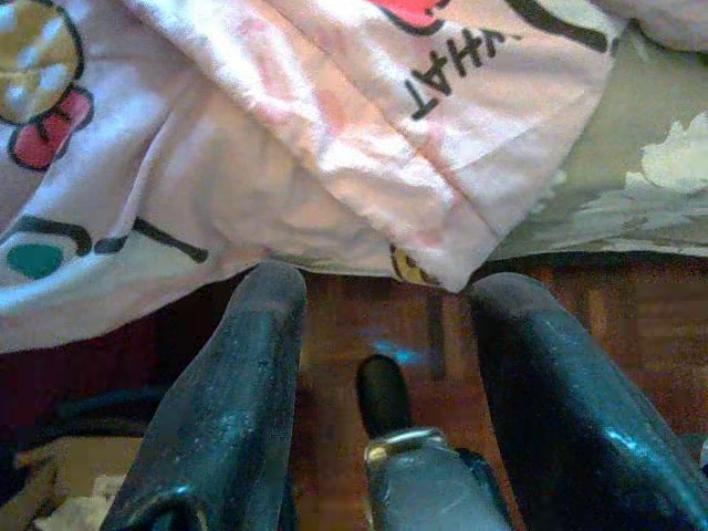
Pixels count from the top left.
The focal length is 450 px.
Depth of pixel [282, 445] from the viewer?
From the look of it, pixel [282, 445] is 2.8 inches from the camera.
Depth of pixel [490, 184] from the viewer?
From the look of it, pixel [490, 184] is 10.5 inches from the camera.
Depth of pixel [648, 318] from the viewer?
From the look of it, pixel [648, 318] is 27.3 inches from the camera.
Depth of pixel [246, 160] from the viewer?
From the look of it, pixel [246, 160] is 10.1 inches from the camera.
